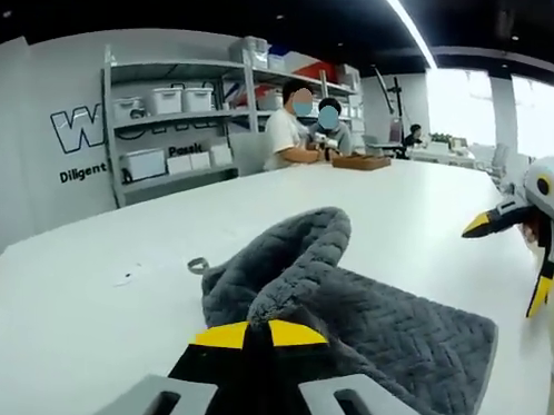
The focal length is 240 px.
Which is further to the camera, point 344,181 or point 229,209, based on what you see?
point 344,181

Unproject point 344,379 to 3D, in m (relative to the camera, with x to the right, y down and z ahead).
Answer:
(0.024, 0.056, 0.061)

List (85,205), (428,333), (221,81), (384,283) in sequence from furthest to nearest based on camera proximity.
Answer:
(221,81)
(85,205)
(384,283)
(428,333)

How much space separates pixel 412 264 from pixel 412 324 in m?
0.141

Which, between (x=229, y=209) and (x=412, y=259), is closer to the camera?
(x=412, y=259)

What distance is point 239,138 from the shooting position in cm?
172.9

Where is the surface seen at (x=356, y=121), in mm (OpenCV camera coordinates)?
(1649, -1744, 4411)

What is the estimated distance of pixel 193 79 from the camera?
249.5cm

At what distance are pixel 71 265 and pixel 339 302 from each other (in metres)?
0.511

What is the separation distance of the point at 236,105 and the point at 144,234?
110.04 inches

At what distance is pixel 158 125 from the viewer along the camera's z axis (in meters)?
2.312

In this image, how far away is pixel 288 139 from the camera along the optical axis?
1503 millimetres

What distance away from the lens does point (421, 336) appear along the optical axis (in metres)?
0.174

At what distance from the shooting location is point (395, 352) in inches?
6.47

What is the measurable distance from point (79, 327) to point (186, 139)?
2726 millimetres

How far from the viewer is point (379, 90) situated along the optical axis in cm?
511.9

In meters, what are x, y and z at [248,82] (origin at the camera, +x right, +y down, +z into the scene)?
(-0.283, -1.375, 2.326)

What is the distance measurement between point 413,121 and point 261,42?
172.31 inches

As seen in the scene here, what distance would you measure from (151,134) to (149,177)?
2.069 ft

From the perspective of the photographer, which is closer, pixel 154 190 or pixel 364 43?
pixel 154 190

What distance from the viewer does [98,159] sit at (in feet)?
6.168

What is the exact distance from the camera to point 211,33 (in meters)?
2.561

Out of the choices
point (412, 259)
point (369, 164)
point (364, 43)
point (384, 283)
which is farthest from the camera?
point (364, 43)
